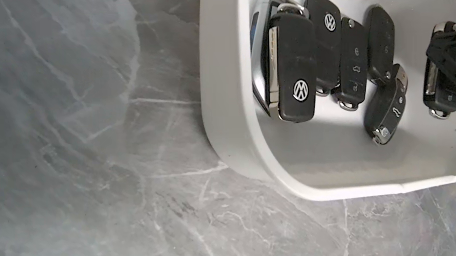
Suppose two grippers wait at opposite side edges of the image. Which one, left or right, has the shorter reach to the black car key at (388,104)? right
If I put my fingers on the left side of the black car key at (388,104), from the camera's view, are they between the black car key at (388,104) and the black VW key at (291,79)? yes
